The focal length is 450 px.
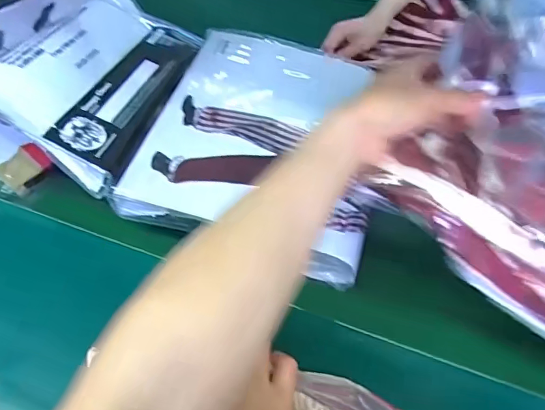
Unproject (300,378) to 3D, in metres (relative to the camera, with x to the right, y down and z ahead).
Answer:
(0.024, 0.148, 0.383)

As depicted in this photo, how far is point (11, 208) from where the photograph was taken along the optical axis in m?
0.617

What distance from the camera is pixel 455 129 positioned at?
0.382 m

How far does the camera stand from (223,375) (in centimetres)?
25.0

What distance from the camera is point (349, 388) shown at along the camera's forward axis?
37.2cm

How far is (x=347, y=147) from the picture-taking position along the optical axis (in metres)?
0.342

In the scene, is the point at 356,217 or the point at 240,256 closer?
the point at 240,256

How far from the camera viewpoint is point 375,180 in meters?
0.367

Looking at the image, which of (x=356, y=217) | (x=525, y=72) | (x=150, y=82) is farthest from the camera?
(x=150, y=82)

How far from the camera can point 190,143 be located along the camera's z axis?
1.744 feet

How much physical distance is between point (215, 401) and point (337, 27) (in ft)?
2.144

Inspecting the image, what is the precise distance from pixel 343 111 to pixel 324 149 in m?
0.051

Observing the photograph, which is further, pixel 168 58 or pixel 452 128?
pixel 168 58

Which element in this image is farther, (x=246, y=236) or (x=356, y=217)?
(x=356, y=217)

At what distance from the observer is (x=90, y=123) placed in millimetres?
531

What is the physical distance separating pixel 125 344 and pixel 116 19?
56.3cm

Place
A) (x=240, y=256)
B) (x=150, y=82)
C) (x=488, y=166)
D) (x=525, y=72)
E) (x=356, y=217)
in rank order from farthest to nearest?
(x=150, y=82) → (x=356, y=217) → (x=525, y=72) → (x=488, y=166) → (x=240, y=256)

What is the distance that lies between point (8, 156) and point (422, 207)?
53.7cm

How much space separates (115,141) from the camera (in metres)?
0.537

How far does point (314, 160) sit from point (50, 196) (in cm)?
43.7

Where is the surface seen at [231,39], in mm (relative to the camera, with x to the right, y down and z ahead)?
(-57, -230, 624)

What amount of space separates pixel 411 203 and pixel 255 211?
0.443 ft

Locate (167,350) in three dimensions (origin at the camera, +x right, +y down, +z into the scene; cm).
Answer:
(-5.4, 7.4, 22.9)
